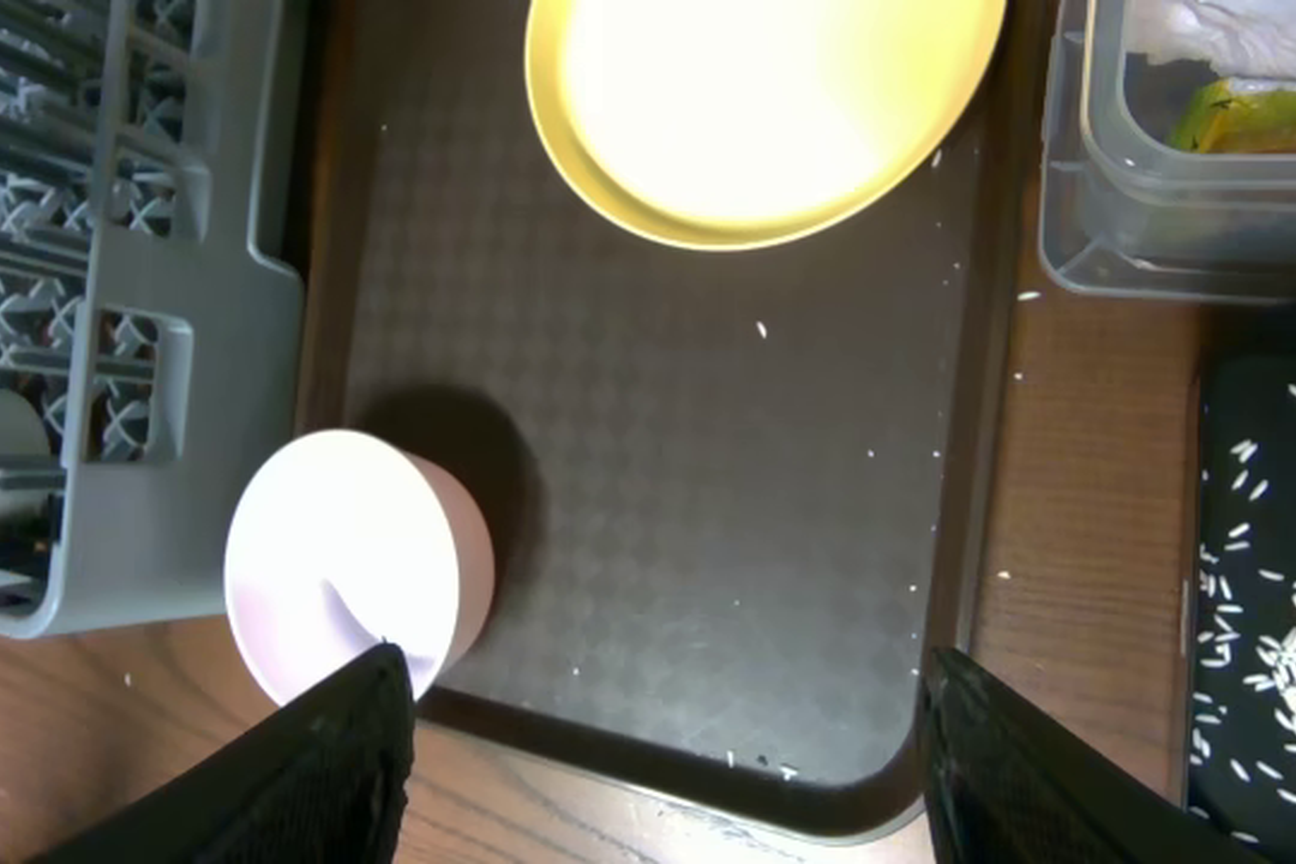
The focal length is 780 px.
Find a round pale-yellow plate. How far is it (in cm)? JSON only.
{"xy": [740, 116], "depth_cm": 30.9}
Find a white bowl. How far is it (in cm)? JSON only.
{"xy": [361, 541], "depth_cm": 35.9}
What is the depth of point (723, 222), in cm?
30.9
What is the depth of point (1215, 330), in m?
0.255
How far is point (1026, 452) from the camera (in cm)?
27.2
